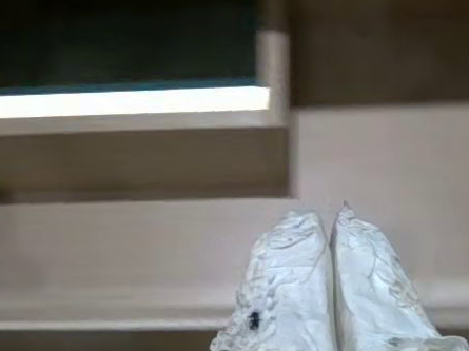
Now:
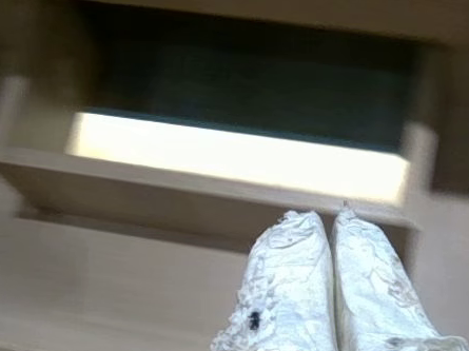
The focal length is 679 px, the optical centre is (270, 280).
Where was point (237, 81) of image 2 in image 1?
[98, 40]
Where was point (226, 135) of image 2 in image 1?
[94, 93]
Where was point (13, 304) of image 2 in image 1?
out of view
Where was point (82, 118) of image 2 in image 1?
out of view
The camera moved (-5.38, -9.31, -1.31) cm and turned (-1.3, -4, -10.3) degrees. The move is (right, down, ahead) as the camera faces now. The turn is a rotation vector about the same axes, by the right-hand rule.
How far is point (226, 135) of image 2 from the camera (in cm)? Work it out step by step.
In image 1: (94, 93)
Lens distortion: small
Corrected for the turn = (94, 93) rotated by (1.3, 4, 10.3) degrees = (180, 55)
Disparity in y = 55 − 135 = -80 px
Pixels from centre = 55 − 280 = -225 px
Depth = (focal length × move down − pixels from centre × move ahead) / disparity = (679 × (-9.31) − (-225) × (-1.31)) / (-80) = (-6321.49 − 294.75) / (-80) = -6616.24 / (-80) = 82.7 cm
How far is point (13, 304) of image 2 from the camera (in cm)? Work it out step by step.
In image 1: out of view, so can't triangulate
Depth by eye ≈ 73.3 cm
